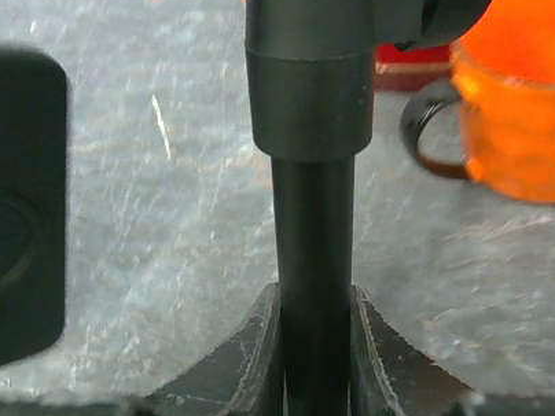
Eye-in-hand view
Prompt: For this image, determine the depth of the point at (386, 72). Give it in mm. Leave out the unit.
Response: 313

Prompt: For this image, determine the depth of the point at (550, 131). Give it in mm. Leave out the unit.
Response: 211

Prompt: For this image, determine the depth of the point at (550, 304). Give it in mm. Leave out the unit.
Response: 230

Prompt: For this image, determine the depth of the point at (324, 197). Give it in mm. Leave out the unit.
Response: 107

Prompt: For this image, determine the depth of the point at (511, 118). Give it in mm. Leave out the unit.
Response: 214

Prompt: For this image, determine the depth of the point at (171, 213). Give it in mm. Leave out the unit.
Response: 333

